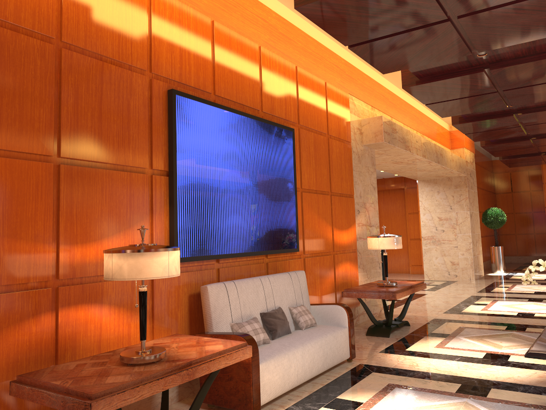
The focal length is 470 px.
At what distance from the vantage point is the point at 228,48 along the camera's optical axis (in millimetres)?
4781

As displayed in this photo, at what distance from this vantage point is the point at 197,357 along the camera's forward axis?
2.85 meters

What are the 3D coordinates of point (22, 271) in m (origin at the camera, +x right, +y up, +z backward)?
(-1.51, -0.51, -2.85)

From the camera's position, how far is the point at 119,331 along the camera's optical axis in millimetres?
3398

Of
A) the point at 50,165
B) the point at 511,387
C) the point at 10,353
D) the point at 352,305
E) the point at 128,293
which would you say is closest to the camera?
the point at 10,353

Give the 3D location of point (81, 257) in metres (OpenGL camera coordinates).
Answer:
(-1.29, -0.48, -3.20)

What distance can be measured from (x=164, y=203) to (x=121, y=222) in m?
0.46

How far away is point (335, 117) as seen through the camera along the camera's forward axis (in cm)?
677

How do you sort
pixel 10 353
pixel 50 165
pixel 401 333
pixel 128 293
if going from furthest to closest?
pixel 401 333 > pixel 128 293 > pixel 50 165 > pixel 10 353

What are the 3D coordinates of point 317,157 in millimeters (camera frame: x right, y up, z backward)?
(584, 378, -6195)

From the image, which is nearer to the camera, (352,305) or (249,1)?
(249,1)

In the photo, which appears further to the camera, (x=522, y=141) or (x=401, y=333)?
(x=522, y=141)

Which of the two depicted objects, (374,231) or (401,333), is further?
(374,231)

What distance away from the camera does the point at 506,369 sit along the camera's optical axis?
14.6 feet

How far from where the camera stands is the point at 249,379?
345 centimetres

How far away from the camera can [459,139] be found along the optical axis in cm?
1270

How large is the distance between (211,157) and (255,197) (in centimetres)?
75

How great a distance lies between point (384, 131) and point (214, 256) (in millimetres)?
4257

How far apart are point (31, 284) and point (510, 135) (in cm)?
992

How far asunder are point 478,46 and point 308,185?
2.46 m

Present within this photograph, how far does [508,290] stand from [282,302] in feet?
24.1

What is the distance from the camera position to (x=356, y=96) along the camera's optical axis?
7.55 meters

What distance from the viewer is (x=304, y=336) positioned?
14.2 feet
